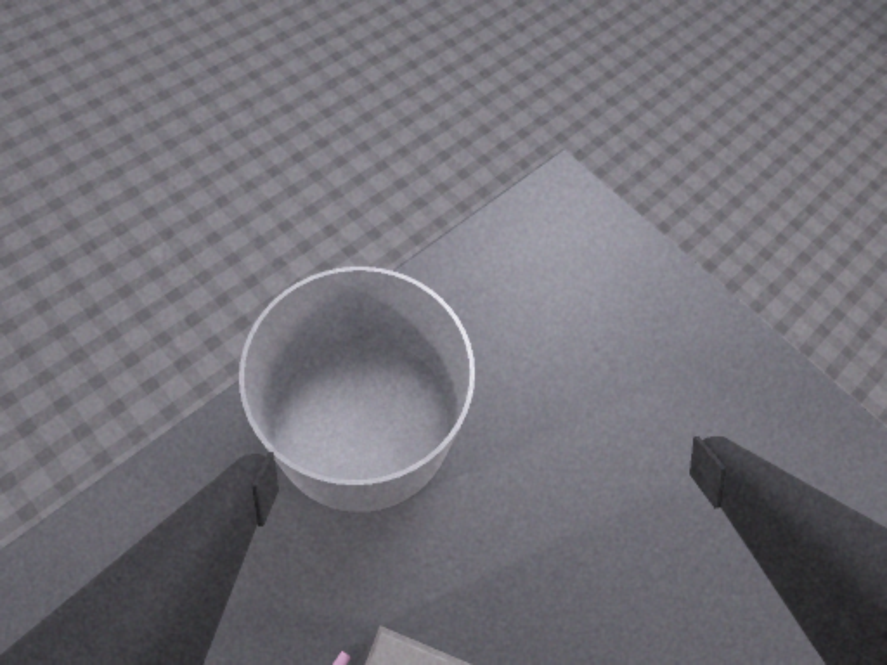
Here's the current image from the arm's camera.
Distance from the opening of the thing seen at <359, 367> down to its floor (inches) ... 2
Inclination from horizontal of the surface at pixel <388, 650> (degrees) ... 1
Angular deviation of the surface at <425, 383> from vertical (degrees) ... 89
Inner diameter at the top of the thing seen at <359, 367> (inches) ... 3
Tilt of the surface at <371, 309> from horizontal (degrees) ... 89
